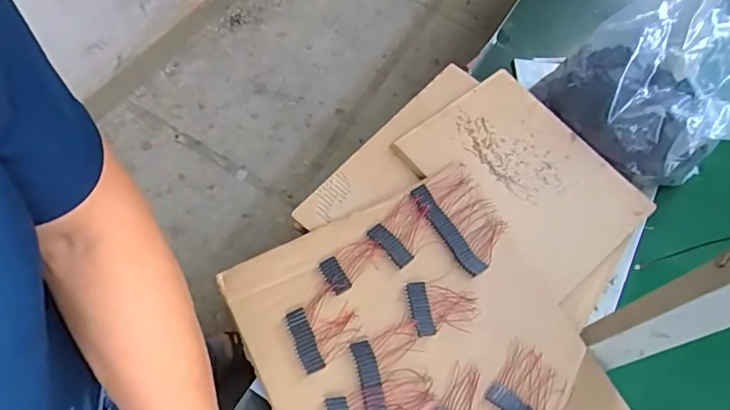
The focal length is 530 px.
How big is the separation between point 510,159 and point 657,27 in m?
0.271

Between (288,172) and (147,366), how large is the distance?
1225mm

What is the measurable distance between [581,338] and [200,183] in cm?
114.8

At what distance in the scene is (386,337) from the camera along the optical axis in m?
0.586

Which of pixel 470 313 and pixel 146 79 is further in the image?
pixel 146 79

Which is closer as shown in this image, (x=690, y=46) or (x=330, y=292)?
(x=330, y=292)

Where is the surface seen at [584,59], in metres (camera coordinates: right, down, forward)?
(0.322, -0.213, 0.777)

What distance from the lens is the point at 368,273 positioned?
62.3 cm

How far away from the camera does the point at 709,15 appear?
2.340 ft

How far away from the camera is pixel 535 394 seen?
0.577 metres

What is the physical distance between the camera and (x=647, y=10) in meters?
0.764

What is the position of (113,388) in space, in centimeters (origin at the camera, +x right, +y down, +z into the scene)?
(-17.1, 12.4, 36.0)

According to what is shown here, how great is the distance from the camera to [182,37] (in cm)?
164.8

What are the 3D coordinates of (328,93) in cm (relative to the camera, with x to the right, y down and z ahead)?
(-11.9, -36.4, 173.5)

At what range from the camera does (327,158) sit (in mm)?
1588

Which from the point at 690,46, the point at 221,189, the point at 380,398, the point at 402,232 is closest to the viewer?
the point at 380,398

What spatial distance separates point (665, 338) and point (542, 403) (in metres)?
0.143

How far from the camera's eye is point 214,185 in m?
1.501

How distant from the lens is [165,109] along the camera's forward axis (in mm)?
1545

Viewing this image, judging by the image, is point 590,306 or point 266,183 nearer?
point 590,306

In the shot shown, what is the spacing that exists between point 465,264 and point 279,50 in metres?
1.313

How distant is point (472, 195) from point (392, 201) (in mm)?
100

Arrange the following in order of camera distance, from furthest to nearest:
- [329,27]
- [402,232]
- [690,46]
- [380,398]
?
[329,27], [690,46], [402,232], [380,398]
